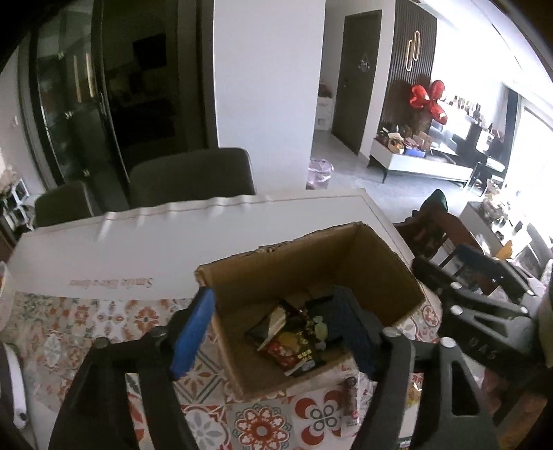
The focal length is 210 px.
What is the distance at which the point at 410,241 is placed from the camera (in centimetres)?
60.8

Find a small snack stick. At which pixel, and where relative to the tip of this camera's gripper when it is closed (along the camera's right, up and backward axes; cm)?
(351, 398), offset (11.2, -20.0, -9.4)

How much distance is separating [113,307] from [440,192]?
89.3 centimetres

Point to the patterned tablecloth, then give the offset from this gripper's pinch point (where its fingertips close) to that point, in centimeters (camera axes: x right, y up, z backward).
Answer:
[104,318], offset (-33.2, -12.8, -16.2)

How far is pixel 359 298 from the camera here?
326 mm

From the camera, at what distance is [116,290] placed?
1.117ft

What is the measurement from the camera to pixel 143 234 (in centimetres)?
45.3

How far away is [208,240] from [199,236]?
1.02 inches

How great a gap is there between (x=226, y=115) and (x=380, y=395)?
1.266 meters

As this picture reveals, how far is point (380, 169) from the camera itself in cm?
218.1

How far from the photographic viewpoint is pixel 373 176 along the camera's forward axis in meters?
2.173

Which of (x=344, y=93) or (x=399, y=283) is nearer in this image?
(x=399, y=283)

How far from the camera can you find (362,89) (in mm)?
2081

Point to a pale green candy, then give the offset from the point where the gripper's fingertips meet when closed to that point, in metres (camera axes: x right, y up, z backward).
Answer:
(320, 325), offset (0.071, -0.103, -0.169)

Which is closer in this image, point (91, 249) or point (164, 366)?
point (164, 366)

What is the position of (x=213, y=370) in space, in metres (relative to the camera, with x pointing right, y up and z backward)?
(-0.092, -0.204, -0.265)

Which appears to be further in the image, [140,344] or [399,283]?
[399,283]

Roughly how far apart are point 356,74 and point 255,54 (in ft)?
6.937

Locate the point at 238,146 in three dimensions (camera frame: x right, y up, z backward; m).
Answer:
(-0.215, 0.539, -1.202)

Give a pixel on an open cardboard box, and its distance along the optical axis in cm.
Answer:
[311, 263], 30.0 cm

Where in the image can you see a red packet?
(290,349)

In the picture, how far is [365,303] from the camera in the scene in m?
0.314

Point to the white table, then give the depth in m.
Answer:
(173, 242), 0.440 m
